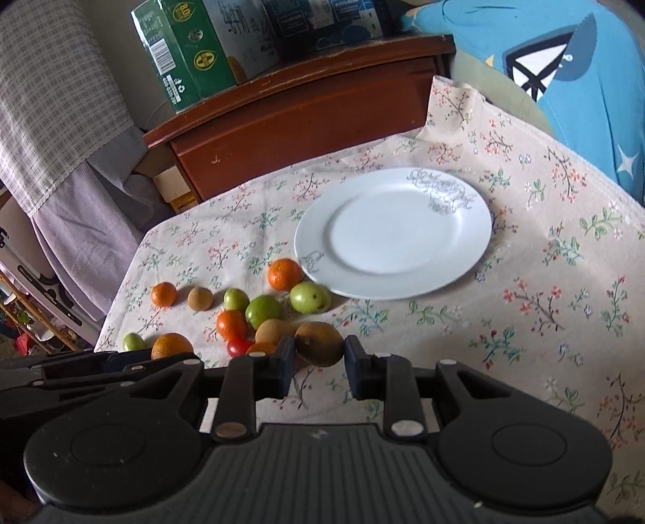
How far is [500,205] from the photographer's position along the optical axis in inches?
11.11

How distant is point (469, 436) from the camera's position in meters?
0.050

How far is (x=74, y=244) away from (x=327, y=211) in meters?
0.618

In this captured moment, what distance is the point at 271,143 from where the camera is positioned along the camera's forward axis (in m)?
0.433

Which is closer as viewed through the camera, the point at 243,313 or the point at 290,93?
the point at 243,313

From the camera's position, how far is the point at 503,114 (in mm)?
242

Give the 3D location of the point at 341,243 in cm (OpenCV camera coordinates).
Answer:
(2.4, -2.8, 31.2)

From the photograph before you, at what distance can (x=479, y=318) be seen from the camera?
0.207 metres

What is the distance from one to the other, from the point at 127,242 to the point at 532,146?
2.452 feet

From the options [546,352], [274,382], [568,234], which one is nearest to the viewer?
[274,382]

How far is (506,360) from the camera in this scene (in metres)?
0.175

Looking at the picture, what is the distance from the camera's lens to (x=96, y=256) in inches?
22.65

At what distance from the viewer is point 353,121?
1.357ft

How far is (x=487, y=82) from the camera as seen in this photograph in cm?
26.6

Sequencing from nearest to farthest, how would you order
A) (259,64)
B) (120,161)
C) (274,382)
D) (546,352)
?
1. (274,382)
2. (546,352)
3. (259,64)
4. (120,161)

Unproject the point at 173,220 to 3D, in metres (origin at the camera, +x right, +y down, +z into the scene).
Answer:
(-0.264, -0.092, 0.495)

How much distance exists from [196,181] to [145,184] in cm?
22.4

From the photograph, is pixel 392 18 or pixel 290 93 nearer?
pixel 290 93

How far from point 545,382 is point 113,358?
299 millimetres

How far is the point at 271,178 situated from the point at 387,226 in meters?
0.232

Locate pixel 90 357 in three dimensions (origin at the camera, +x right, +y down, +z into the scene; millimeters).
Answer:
(-163, 62, 163)

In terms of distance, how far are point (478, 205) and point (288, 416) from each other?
26.6cm
